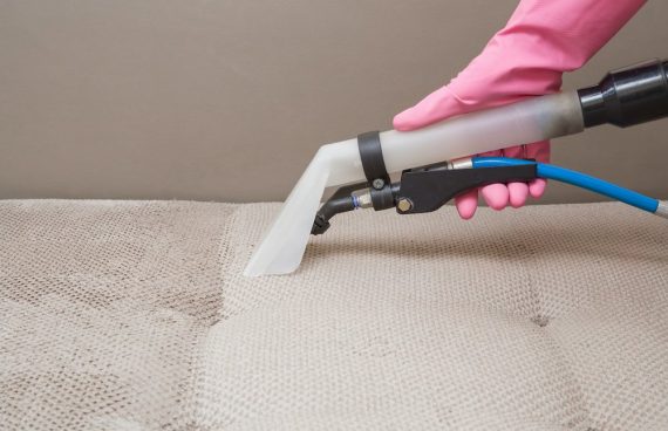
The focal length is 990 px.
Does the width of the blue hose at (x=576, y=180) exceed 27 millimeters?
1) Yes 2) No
2)

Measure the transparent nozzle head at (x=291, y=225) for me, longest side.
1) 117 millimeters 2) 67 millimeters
1)

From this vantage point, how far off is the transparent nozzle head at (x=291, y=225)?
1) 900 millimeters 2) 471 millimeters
1)

